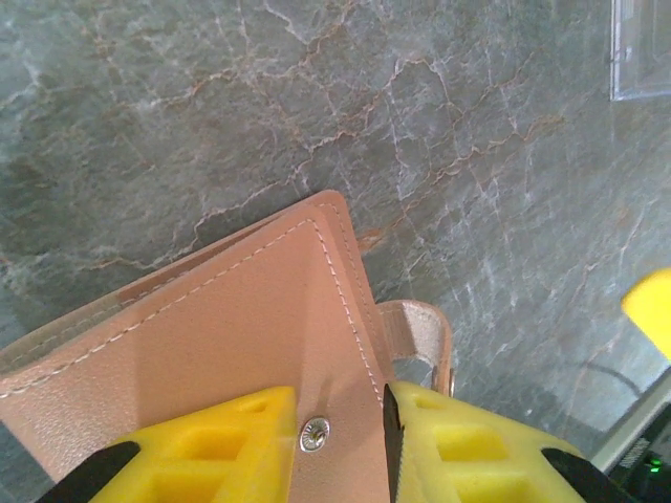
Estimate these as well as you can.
How far back from the lens is point x=447, y=104 in m?
=> The camera is 0.131 m from point x=447, y=104.
Find the distance between point x=517, y=369 and the camera. (Unit: m)
=> Roughly 0.196 m from the viewpoint.
Seen from the camera, which is farther off, point x=146, y=220 or point x=641, y=341?
=> Looks like point x=641, y=341.
Please determine how far apart point x=517, y=369 and point x=321, y=378 are. (Unit: m)
=> 0.135 m or so.
